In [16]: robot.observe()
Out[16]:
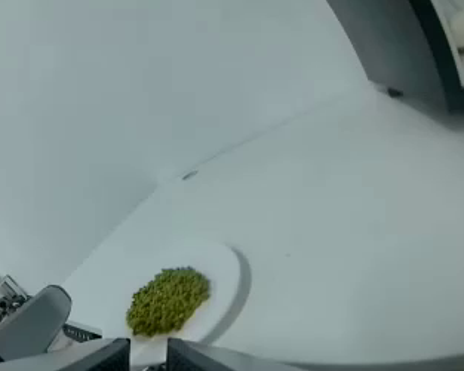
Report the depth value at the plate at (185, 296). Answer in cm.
18.2
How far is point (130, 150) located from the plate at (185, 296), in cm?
71.0
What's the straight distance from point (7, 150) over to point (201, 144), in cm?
125.2
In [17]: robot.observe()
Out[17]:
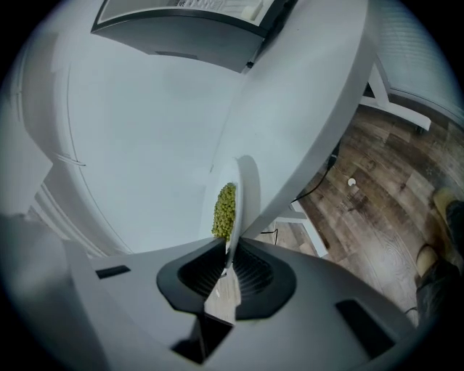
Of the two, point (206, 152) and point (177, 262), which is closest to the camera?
point (177, 262)
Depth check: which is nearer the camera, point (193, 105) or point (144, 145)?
point (193, 105)
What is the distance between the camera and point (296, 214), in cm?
66.0
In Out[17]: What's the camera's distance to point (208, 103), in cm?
47.5
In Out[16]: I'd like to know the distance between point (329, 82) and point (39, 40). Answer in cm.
101.3
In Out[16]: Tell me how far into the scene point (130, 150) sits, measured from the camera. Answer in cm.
76.9
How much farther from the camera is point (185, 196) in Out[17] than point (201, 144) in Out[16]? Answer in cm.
17.7
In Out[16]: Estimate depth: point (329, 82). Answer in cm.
54.8
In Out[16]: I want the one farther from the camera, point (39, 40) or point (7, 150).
point (7, 150)
